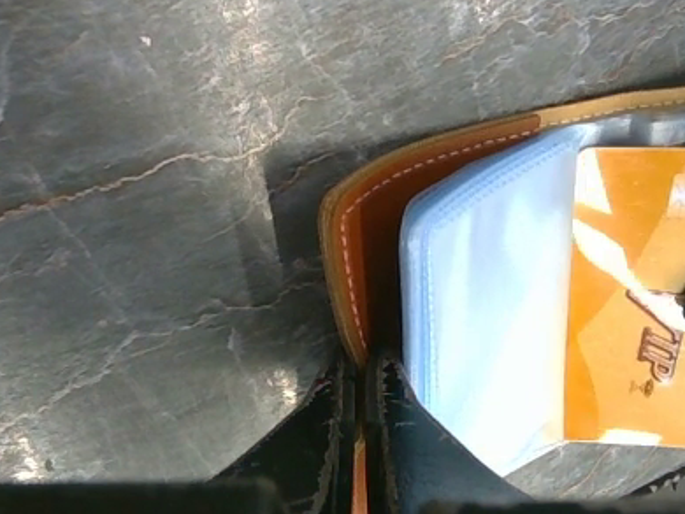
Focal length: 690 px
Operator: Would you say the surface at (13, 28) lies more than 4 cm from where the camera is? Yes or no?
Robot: Yes.
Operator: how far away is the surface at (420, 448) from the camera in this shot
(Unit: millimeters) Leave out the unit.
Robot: 90
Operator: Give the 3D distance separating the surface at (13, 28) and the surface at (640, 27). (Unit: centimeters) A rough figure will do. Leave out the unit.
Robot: 12
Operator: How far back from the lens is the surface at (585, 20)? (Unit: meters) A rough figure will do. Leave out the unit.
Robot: 0.14
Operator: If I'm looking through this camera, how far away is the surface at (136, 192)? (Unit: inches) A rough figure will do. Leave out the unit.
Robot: 5
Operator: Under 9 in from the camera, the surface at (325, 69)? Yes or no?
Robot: Yes.
